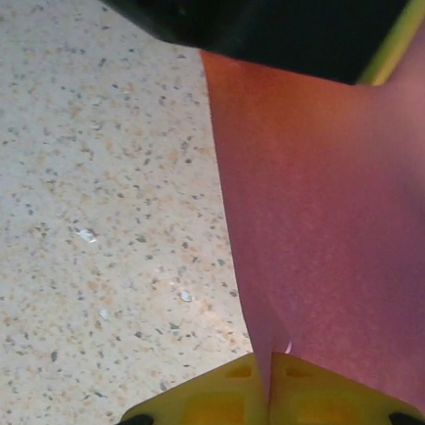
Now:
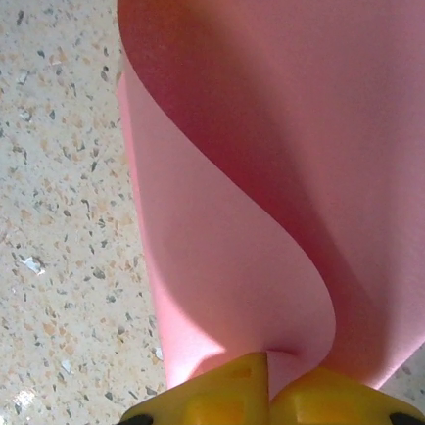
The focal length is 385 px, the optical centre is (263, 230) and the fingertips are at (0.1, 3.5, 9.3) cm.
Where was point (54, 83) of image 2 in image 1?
[122, 105]
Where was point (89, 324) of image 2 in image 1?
[128, 278]
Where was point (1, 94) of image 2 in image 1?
[78, 111]
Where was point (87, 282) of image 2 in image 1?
[131, 246]
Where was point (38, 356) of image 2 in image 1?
[79, 309]
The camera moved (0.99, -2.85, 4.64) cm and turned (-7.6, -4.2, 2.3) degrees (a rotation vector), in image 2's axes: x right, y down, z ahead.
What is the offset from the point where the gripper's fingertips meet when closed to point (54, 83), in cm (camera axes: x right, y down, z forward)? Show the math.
Match in image 1: (122, 105)
Lens distortion: small
Without the rotation = (122, 105) rotated by (7.6, 4.2, -2.3) degrees = (141, 55)
Shift in x = 141 − 54 = 87 px
Pixels from centre = 141 − 263 = -122 px
Depth = (focal length × move right − pixels from centre × move ahead) / shift = (385 × 0.99 − (-122) × 4.64) / 87 = (381.15 − (-566.08)) / 87 = 947.23 / 87 = 10.9 cm
Right of the camera = (x − centre x) × depth / focal length = (54 − 263) × 10.9 / 385 = -5.9 cm
Down from the camera = (y − centre y) × depth / focal length = (83 − 230) × 10.9 / 385 = -4.2 cm
Offset = (right, down, depth) − fingertips = (-5.9, -4.2, 10.9) − (0.1, 3.5, 9.3) = (-6.0, -7.7, 1.6) cm
If I closed now, would that point be between the fingertips? no
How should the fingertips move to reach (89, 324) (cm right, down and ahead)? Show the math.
Match in image 1: (128, 278)
Lens distortion: small
Without the rotation = (128, 278) rotated by (7.6, 4.2, -2.3) degrees = (161, 231)
Shift in y = 231 − 324 = -93 px
Pixels from centre = 231 − 230 = 1 px
Depth = (focal length × move down − pixels from centre × move ahead) / shift = (385 × (-2.85) − 1 × 4.64) / (-93) = (-1097.25 − 4.64) / (-93) = -1101.89 / (-93) = 11.8 cm
Right of the camera = (x − centre x) × depth / focal length = (89 − 263) × 11.8 / 385 = -5.3 cm
Down from the camera = (y − centre y) × depth / focal length = (324 − 230) × 11.8 / 385 = 2.9 cm
Offset = (right, down, depth) − fingertips = (-5.3, 2.9, 11.8) − (0.1, 3.5, 9.3) = (-5.4, -0.6, 2.5) cm
If I closed now, would that point be between the fingertips? no
